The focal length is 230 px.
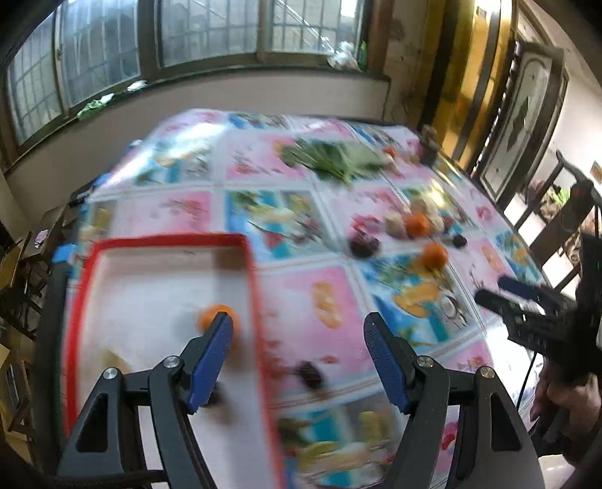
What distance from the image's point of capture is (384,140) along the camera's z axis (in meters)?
0.491

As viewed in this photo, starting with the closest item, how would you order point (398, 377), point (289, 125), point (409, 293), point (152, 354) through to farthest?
point (398, 377), point (152, 354), point (409, 293), point (289, 125)

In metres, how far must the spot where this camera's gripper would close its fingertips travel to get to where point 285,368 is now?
0.084

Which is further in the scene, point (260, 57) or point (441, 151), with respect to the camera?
point (260, 57)

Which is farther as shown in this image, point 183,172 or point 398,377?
point 183,172

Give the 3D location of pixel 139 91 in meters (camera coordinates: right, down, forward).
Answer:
(-0.785, -0.799, 0.721)

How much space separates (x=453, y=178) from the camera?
1.389ft

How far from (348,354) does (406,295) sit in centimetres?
9.7

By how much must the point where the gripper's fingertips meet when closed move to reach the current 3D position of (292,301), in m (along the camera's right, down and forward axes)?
(-0.006, 0.012, 0.095)

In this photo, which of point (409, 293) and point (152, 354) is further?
point (409, 293)

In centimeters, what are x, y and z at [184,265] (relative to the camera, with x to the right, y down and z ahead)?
(-12.4, 1.2, 23.1)

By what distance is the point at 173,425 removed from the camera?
44mm

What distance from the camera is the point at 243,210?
295mm

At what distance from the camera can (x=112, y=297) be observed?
0.191 metres

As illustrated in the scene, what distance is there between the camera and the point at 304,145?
38.8 centimetres

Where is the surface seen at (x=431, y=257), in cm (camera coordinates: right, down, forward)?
(16.1, 0.3, 24.8)

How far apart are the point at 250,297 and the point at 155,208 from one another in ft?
0.595

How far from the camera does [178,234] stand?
0.724 feet

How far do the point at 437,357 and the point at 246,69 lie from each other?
1264mm

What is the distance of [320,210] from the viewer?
1.019 feet

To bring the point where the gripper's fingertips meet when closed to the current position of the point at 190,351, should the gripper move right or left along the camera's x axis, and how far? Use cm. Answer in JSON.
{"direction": "left", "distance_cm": 4.3}

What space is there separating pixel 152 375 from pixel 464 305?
308mm

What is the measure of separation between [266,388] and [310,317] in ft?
0.261

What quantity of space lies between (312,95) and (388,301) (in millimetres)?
1211

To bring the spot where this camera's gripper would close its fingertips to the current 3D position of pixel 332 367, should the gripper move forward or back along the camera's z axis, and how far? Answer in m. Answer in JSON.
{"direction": "forward", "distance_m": 0.056}

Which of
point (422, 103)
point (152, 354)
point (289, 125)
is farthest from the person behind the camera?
point (422, 103)

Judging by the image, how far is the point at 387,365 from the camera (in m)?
0.081
